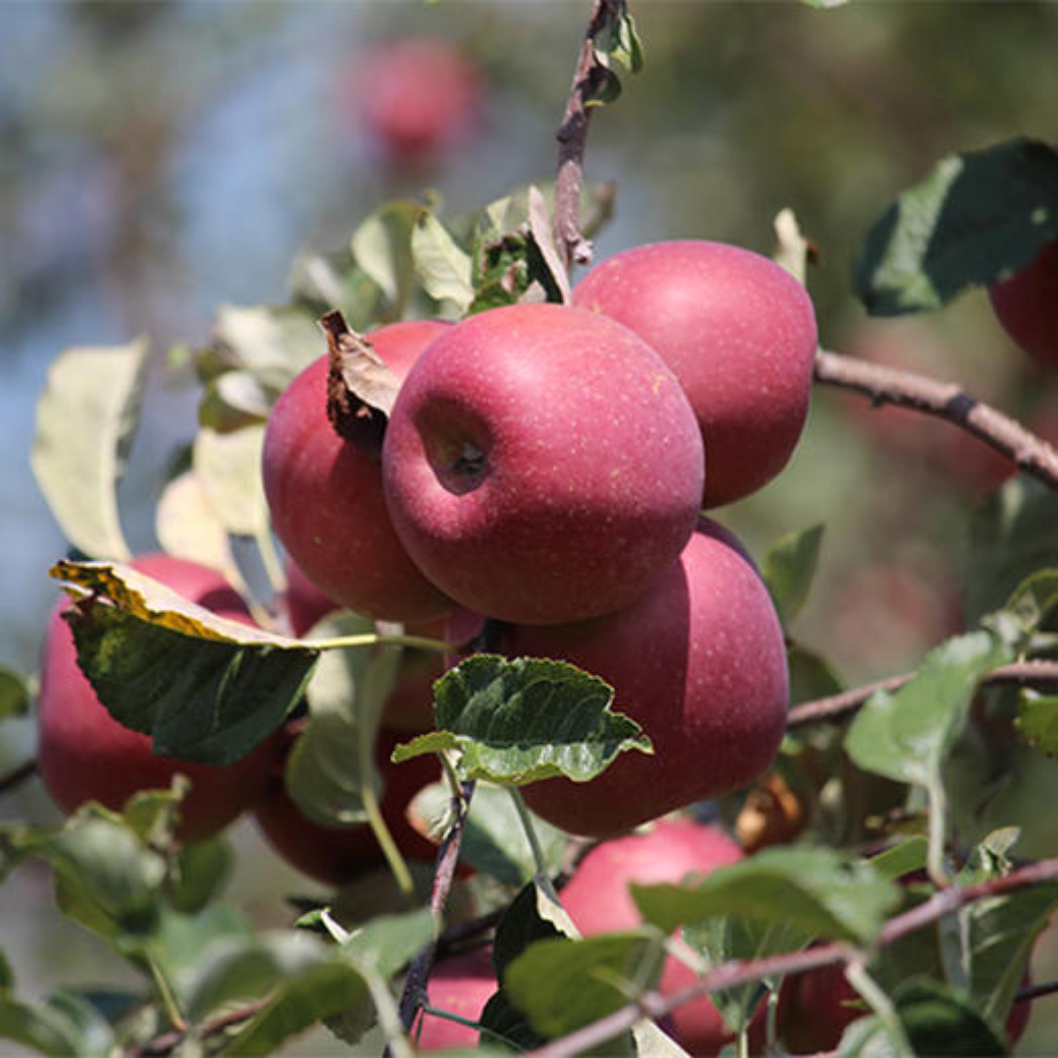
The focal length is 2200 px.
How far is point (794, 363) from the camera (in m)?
0.624
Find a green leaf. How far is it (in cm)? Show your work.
Pixel: (780, 894)
Endpoints: (633, 898), (898, 892)
Apparent span = √((898 - 633)² + (898 - 892)²) = 265 px
True span ≈ 5.3 cm
Distance = focal length × true span / apparent span = 2200 × 5.3 / 265 = 44.0 cm
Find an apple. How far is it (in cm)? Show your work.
Pixel: (542, 462)
Endpoints: (432, 344), (652, 580)
Apparent span = √((652 - 432)² + (580 - 344)²) = 323 px
True span ≈ 8.3 cm
Distance = focal length × true span / apparent span = 2200 × 8.3 / 323 = 56.5 cm
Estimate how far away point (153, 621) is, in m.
0.598
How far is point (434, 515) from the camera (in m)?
0.570
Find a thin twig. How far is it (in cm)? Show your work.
Pixel: (436, 906)
Endpoints: (405, 1028), (468, 782)
Apparent span = √((468 - 405)² + (1028 - 782)²) = 254 px
True span ≈ 6.3 cm
Distance = focal length × true span / apparent span = 2200 × 6.3 / 254 = 54.6 cm
